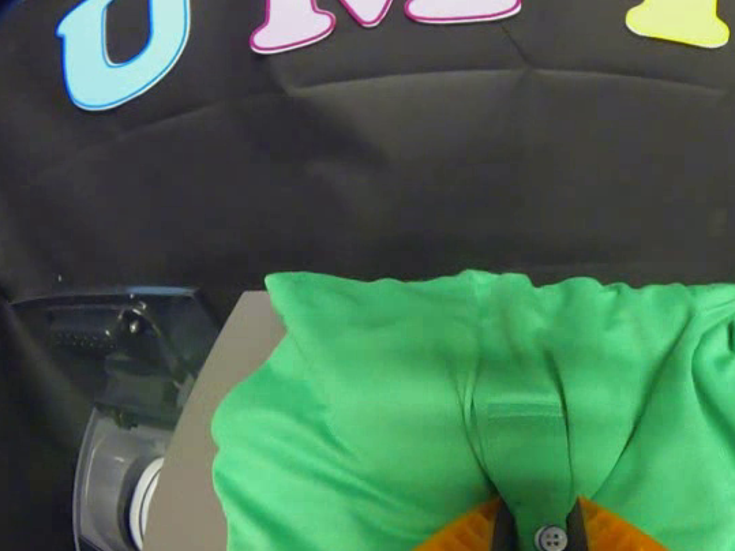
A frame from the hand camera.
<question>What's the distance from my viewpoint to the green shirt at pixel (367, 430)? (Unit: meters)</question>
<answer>0.154 meters</answer>
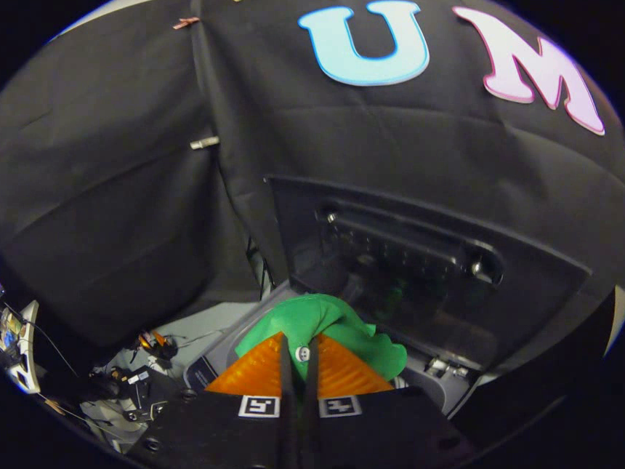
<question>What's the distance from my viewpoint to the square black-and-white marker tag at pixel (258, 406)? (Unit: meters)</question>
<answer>0.061 meters</answer>
